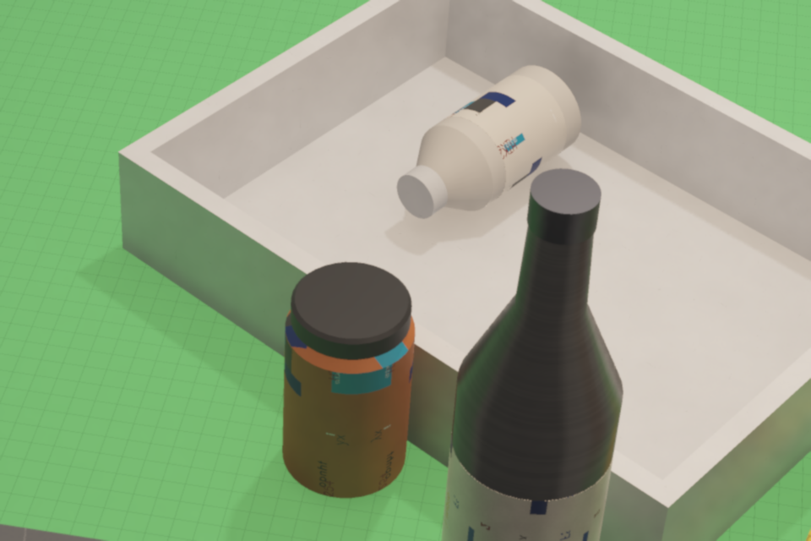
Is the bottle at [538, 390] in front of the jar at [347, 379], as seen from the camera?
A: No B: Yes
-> B
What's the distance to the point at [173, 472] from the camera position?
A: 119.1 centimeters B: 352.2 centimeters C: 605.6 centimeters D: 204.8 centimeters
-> A
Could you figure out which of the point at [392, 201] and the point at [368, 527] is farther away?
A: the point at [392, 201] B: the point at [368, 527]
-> A
